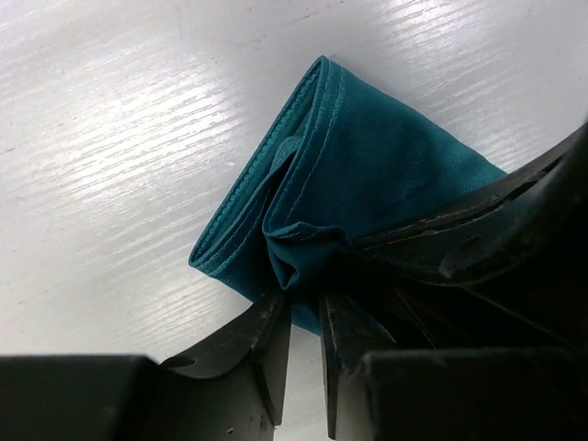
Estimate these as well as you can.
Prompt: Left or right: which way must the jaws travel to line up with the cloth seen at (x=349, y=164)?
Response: right

